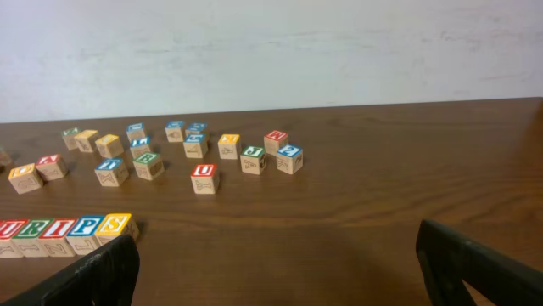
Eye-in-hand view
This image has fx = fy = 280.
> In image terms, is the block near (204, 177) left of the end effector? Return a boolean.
True
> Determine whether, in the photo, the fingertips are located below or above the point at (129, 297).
Above
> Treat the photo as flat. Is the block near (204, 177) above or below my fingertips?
Above
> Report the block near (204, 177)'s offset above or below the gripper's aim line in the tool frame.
Down by 114 millimeters
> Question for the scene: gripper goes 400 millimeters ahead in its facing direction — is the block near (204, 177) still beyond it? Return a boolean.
False
